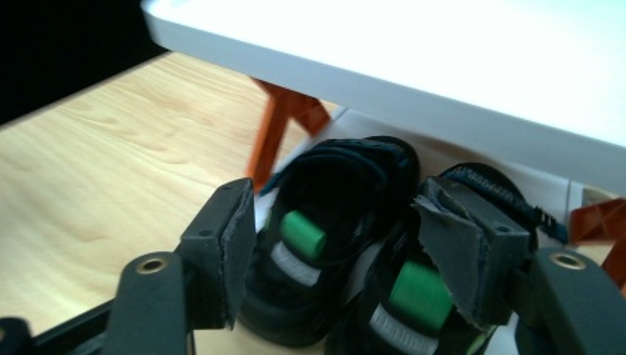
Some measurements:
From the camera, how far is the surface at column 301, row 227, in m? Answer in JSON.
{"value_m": 0.147}
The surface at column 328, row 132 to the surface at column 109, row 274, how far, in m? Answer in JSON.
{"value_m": 0.227}
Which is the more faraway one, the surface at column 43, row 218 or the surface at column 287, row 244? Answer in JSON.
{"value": "surface at column 43, row 218"}
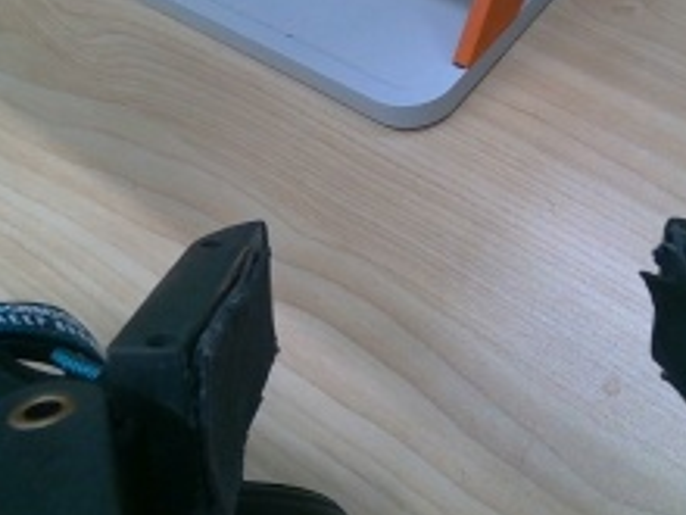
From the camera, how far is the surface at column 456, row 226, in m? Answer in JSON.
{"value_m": 0.240}
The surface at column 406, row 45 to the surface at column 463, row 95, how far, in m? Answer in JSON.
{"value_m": 0.032}
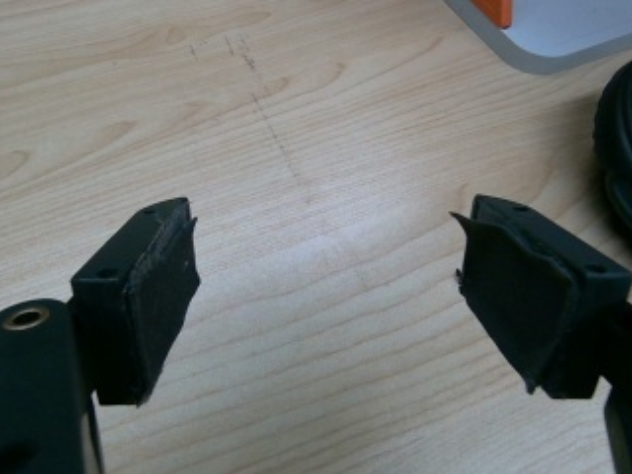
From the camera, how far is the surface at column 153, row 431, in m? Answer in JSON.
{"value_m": 0.144}
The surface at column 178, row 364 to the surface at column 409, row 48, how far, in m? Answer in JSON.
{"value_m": 0.210}
